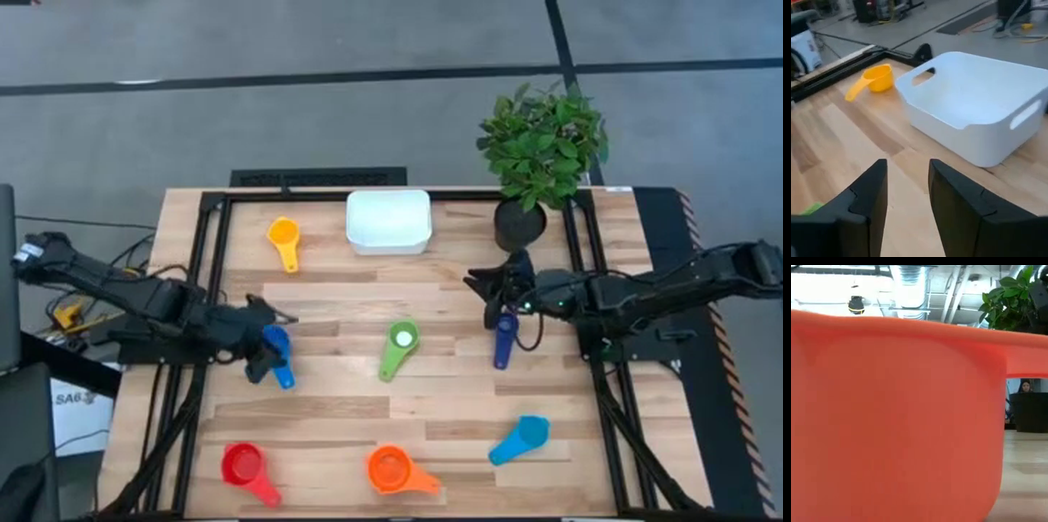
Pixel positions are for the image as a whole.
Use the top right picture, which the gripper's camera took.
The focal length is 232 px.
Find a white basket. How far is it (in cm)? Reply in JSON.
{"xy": [976, 107], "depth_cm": 41.2}
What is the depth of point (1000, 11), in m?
3.18
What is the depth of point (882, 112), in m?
0.48
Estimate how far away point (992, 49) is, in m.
2.92
